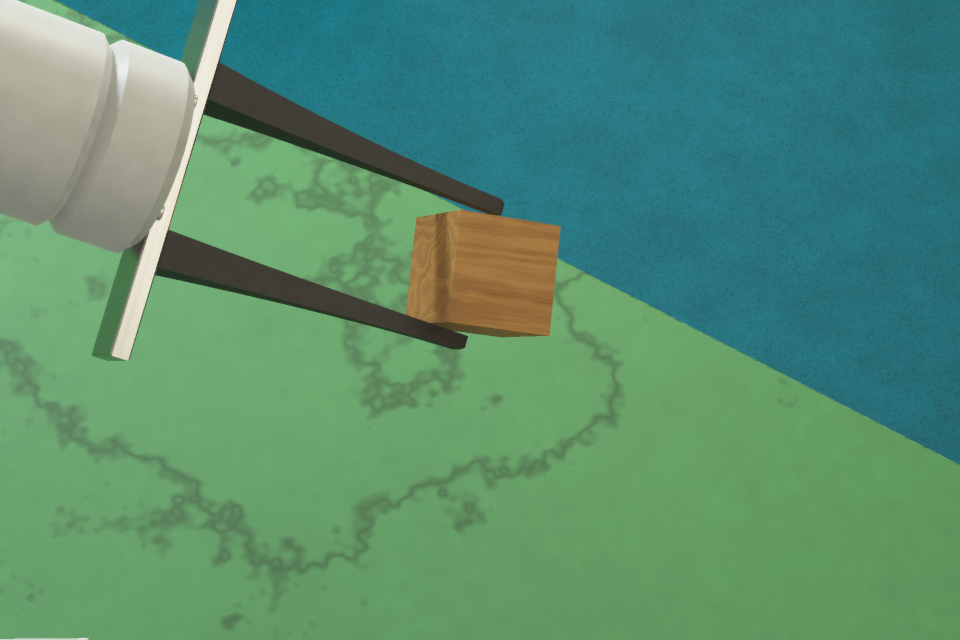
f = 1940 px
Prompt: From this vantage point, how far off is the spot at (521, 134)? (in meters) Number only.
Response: 1.86

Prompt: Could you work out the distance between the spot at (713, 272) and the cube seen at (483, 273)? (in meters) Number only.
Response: 1.17

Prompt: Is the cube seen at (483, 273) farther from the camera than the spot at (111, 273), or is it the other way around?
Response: spot at (111, 273)

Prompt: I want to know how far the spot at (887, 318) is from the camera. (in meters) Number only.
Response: 1.73

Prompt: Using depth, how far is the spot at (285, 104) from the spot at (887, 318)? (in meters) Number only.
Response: 1.21

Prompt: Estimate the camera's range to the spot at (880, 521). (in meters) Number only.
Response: 0.76

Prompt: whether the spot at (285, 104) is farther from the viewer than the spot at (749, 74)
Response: no

